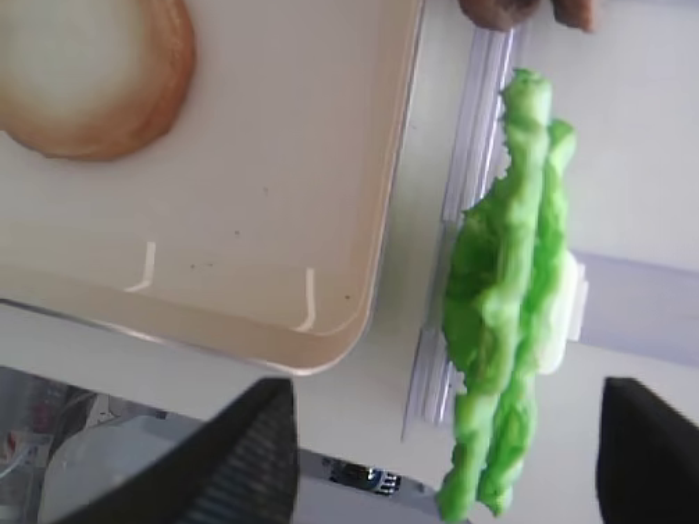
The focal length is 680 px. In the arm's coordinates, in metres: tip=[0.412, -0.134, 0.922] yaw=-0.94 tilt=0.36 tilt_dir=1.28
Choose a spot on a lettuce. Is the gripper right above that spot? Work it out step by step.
Lettuce: at (509, 320)
Spot straight below the gripper: (466, 394)
Error right in the picture ≈ 0.009 m
Error up in the picture ≈ 0.016 m
Picture right, in the arm's axes = (cos(yaw), sin(yaw)) = (cos(-0.94), sin(-0.94)) = (0.590, -0.808)
Picture up, in the arm's axes = (-sin(yaw), cos(yaw)) = (0.808, 0.590)
Move = error right × picture right + error up × picture up = 0.009 × (0.590, -0.808) + 0.016 × (0.808, 0.590) = (0.018, 0.002) m
Goal = tip + move = (0.412, -0.134) + (0.018, 0.002) = (0.430, -0.132) m
Distance to move = √(0.018² + 0.002²) = 0.018 m
Lined up (within 0.02 m)? 0.018 < 0.02, so yes
